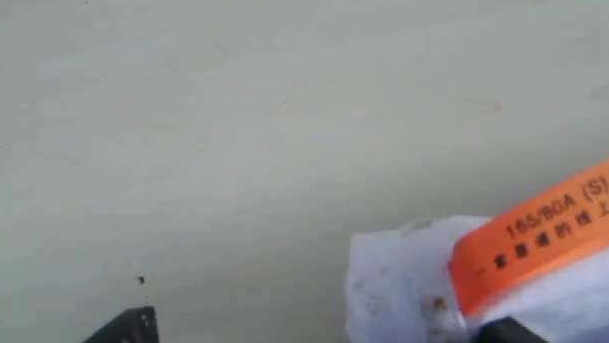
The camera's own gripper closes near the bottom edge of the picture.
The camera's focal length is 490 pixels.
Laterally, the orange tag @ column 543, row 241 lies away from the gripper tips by 4.2 centimeters right.
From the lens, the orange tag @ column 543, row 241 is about 8.9 centimeters away.
